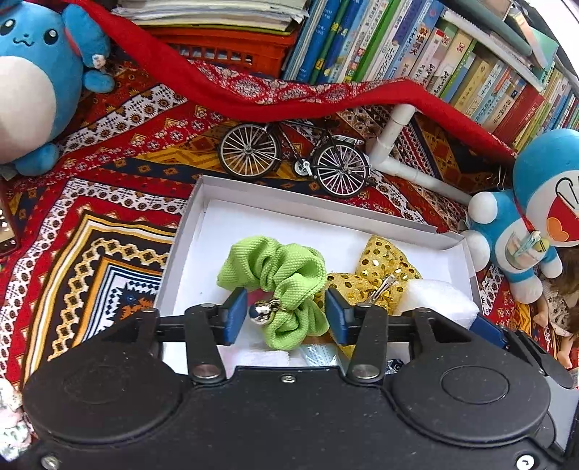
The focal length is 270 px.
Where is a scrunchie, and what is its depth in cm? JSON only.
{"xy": [292, 271], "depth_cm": 15.2}
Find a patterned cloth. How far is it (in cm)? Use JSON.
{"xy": [97, 222], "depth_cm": 20.9}
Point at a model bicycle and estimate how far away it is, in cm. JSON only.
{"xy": [250, 150], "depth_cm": 28.5}
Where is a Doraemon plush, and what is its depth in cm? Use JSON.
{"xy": [517, 227], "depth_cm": 24.3}
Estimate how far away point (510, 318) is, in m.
0.27
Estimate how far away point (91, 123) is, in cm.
25.7
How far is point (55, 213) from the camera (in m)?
0.20
